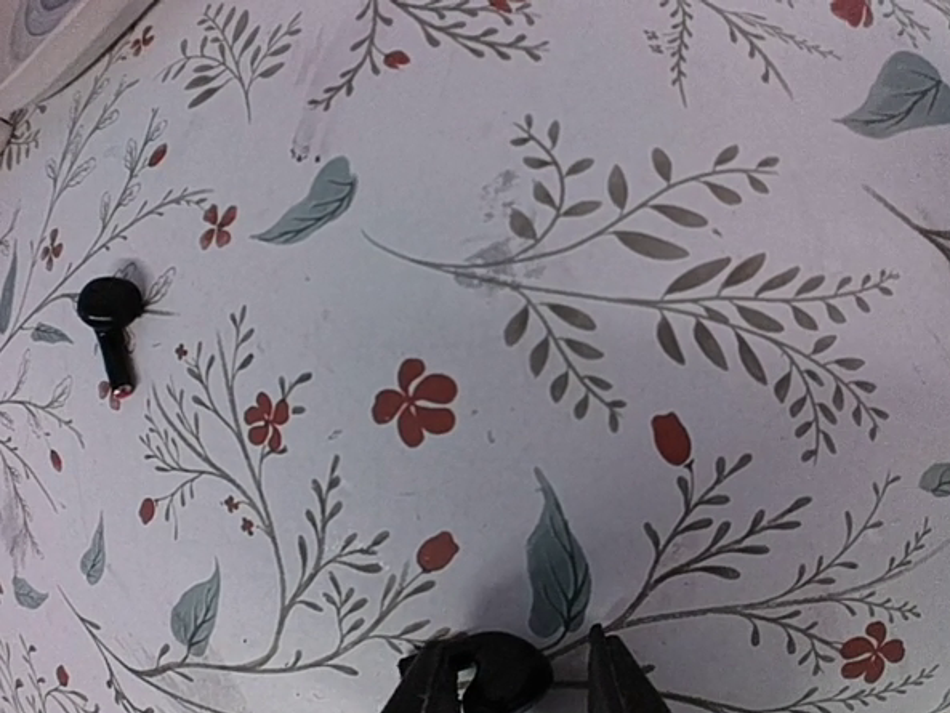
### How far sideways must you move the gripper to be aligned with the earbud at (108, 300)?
left: 10.4 cm

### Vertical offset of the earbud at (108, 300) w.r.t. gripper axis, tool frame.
up: 5.8 cm

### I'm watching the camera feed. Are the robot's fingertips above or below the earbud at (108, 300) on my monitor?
below

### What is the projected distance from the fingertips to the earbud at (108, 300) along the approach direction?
about 4.8 cm

